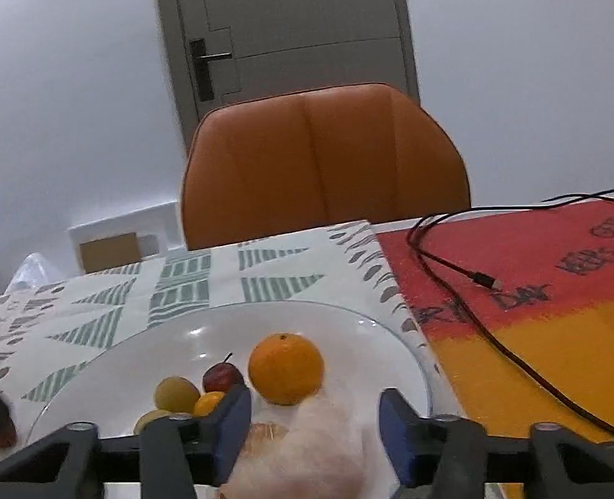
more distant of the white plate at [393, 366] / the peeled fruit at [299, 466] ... the white plate
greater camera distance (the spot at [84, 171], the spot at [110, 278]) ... the spot at [84, 171]
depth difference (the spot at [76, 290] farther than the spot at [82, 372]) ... 231mm
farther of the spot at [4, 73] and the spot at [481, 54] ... the spot at [4, 73]
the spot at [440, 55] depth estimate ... 1399mm
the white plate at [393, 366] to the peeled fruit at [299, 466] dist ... 71mm
